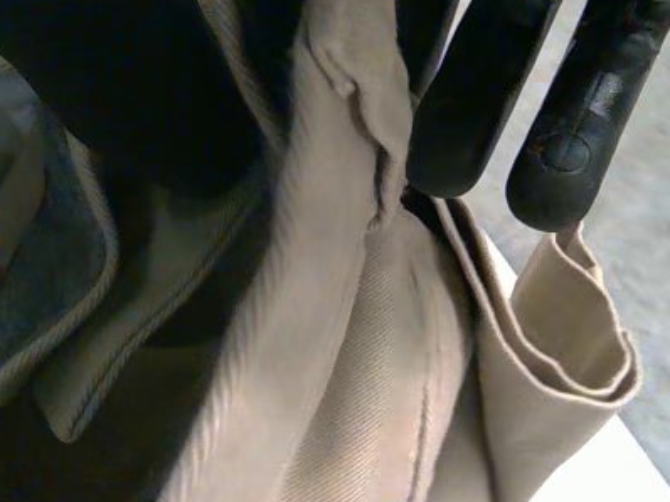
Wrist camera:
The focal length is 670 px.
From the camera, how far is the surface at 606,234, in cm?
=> 66 centimeters
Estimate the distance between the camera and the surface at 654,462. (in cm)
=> 63 centimeters
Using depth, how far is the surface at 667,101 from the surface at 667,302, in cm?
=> 19 centimeters
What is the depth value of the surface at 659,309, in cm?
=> 63 centimeters
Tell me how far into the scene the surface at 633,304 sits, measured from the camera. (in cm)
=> 64 centimeters
